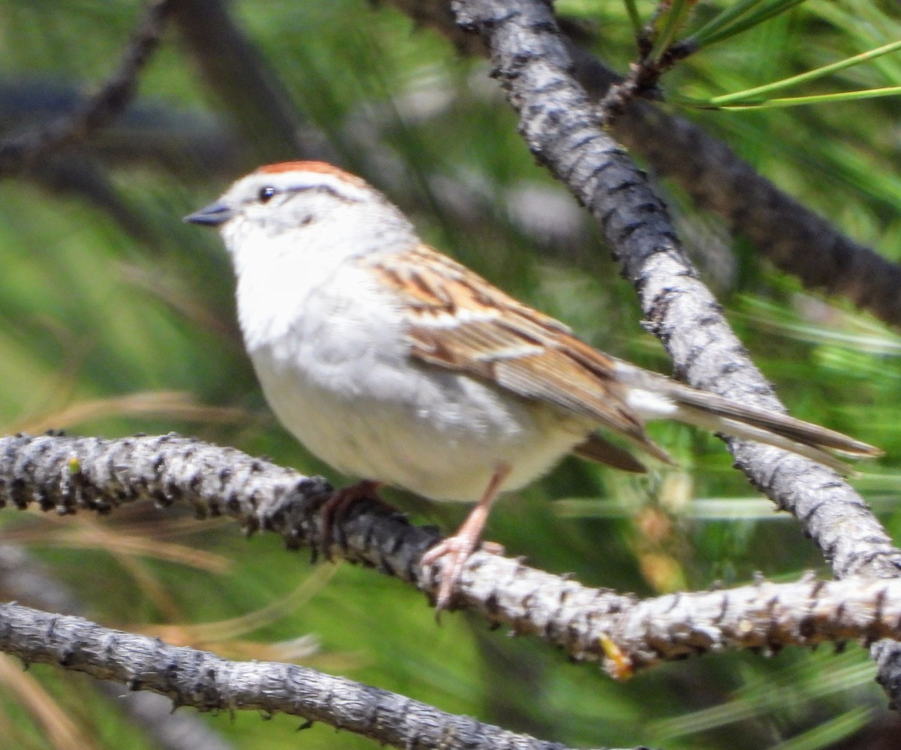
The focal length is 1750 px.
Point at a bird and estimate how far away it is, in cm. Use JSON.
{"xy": [438, 360], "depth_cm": 31.6}
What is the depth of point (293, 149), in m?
0.383
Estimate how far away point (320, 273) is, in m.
0.331
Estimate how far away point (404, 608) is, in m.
0.366
